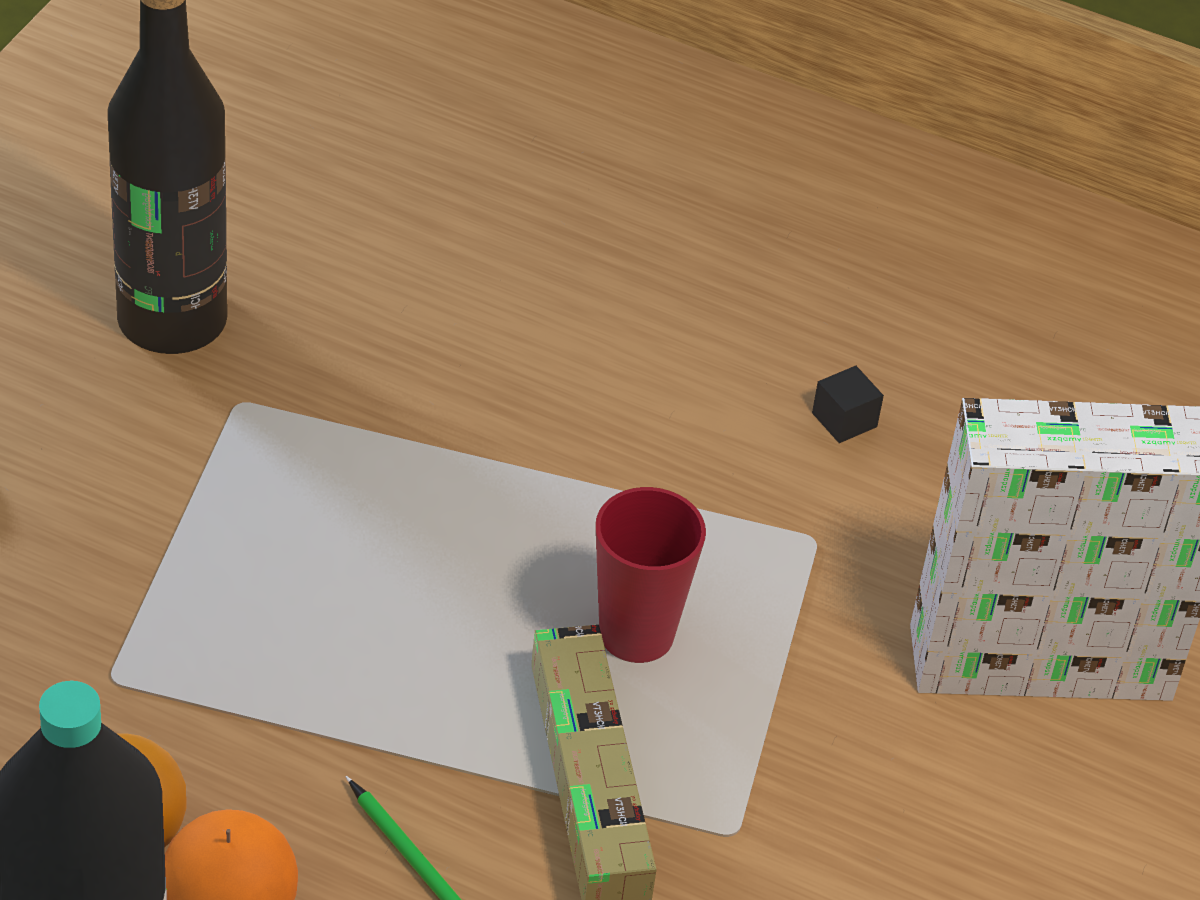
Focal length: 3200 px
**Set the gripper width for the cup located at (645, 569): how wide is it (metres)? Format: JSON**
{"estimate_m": 0.06}

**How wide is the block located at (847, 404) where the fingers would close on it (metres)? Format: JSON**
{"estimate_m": 0.05}

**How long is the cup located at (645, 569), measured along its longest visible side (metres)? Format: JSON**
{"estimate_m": 0.11}

